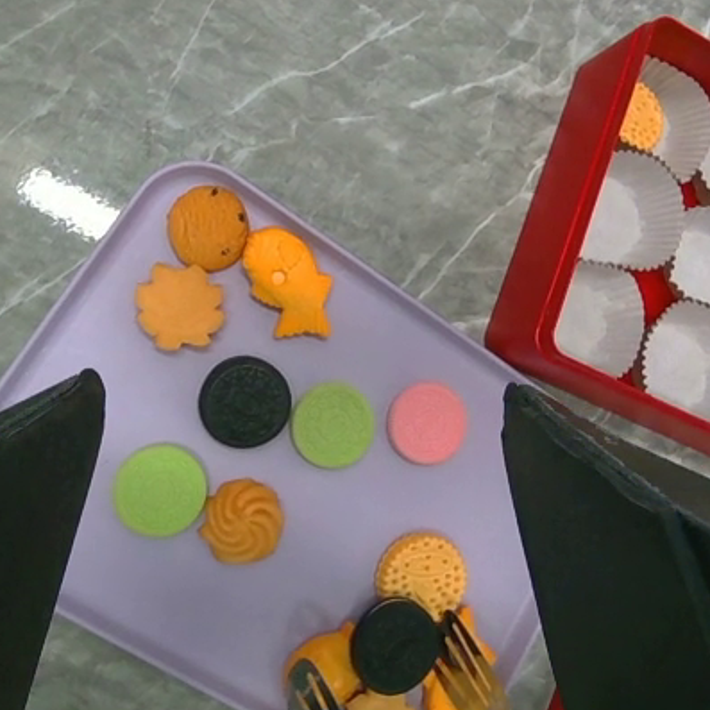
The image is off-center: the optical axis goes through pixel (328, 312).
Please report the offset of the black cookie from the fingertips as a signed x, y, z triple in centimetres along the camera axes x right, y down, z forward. [4.0, 14.8, 19.5]
